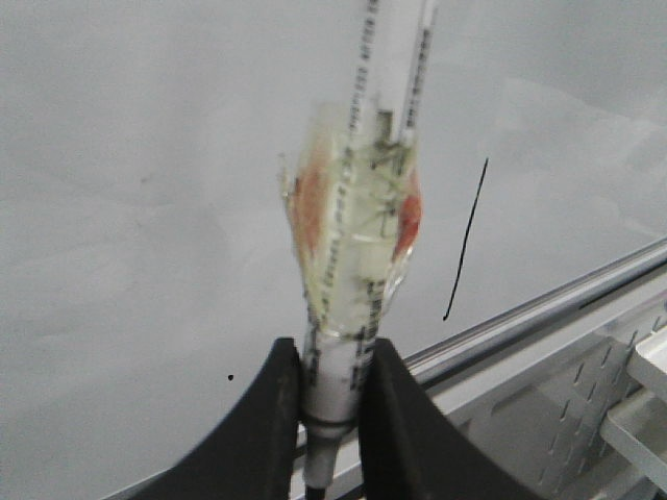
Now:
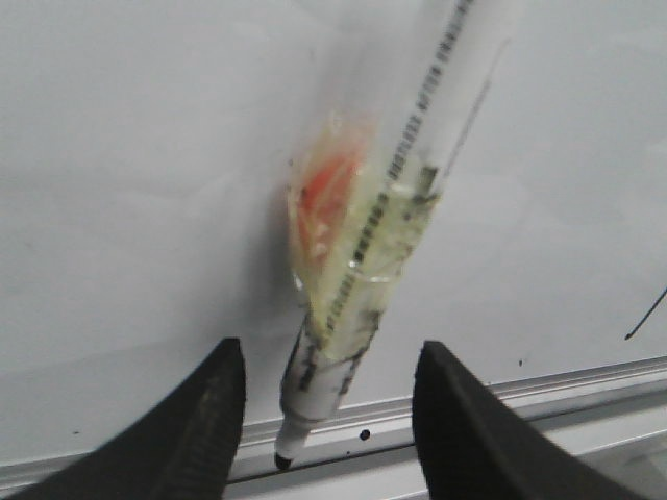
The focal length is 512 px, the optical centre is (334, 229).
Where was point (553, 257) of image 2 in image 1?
hidden
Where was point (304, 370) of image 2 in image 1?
moved
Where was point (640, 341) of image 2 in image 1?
[454, 318]
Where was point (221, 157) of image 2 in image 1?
[98, 299]
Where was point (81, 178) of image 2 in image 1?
[6, 340]
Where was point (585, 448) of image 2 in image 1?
[454, 406]
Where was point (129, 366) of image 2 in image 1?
[71, 452]
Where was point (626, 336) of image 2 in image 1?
[444, 319]
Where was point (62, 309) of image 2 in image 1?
[12, 427]
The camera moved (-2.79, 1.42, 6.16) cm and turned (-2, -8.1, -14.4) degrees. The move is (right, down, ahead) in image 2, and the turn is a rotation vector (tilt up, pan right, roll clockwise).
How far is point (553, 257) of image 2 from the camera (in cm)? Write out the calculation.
Same point in image 1: hidden, so can't triangulate
Depth by eye: about 14.8 cm
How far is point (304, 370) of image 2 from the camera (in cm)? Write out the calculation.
Same point in image 1: it moved, so can't triangulate
Depth by eye: about 11.0 cm
